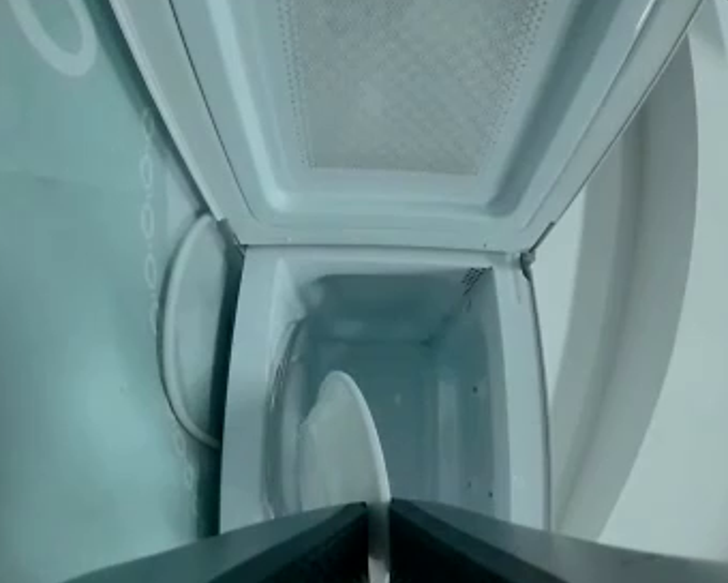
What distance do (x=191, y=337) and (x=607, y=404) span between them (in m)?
0.884

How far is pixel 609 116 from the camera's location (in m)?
0.142

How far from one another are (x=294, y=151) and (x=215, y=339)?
0.145 meters

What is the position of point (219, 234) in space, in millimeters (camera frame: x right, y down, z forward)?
(-110, -46, 241)

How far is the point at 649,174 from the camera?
565 millimetres

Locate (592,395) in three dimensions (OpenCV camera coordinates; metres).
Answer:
(0.577, 0.246, 0.678)

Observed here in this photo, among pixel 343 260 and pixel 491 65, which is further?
pixel 343 260

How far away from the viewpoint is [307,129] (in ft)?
0.582

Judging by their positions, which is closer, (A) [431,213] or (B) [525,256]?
(A) [431,213]

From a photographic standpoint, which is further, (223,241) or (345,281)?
(345,281)

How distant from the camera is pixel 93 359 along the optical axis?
117 millimetres

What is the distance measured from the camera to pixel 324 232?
24.4 cm

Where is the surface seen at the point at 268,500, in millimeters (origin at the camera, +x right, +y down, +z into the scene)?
(-71, 148, 198)

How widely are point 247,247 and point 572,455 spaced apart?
92.8 centimetres

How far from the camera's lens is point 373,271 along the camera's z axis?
0.921ft

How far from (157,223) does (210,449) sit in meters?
0.162

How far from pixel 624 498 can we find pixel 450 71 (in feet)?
3.085

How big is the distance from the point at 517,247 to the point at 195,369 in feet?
0.844

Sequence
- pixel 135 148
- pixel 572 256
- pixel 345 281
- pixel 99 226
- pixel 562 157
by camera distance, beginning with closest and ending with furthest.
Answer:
pixel 99 226 → pixel 135 148 → pixel 562 157 → pixel 345 281 → pixel 572 256

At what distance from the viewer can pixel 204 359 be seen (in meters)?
0.216

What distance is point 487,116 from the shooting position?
0.163 m

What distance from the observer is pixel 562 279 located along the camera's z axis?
63.0cm

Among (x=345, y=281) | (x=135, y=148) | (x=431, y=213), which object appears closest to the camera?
(x=135, y=148)
